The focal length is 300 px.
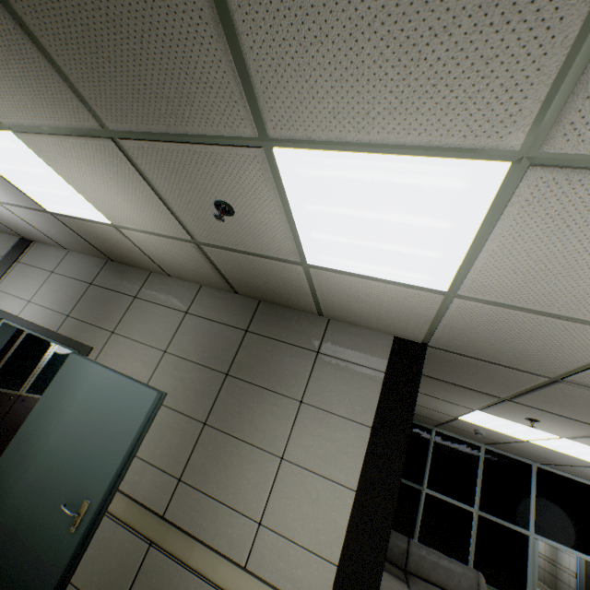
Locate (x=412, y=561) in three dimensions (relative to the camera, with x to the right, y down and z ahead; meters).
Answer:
(2.21, 5.01, 5.54)

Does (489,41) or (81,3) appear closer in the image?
(489,41)

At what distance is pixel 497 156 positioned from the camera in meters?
1.04

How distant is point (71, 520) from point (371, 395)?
8.98 feet

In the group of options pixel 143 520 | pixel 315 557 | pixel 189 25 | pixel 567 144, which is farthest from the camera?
pixel 143 520

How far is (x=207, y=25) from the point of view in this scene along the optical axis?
0.99m

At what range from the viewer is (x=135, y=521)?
8.20ft

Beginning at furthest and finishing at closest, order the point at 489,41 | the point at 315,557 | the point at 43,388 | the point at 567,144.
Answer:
the point at 43,388 > the point at 315,557 > the point at 567,144 > the point at 489,41

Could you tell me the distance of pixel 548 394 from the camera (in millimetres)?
2703

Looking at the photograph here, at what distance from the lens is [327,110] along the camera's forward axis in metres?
1.10

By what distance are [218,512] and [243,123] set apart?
2.83m

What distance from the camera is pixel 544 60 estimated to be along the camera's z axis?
2.54 ft

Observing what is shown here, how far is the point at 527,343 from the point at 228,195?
2.24 meters

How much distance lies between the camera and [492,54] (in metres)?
0.80

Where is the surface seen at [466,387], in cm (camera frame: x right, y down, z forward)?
(198, 107, 341)

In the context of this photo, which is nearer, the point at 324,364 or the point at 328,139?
the point at 328,139

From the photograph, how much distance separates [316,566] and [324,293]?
2032mm

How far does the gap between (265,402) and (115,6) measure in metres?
2.70

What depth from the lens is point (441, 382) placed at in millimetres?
3539

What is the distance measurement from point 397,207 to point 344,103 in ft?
1.75

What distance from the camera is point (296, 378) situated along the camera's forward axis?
2.83 m

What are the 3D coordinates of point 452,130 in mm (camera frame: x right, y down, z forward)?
(536, -562, 1007)
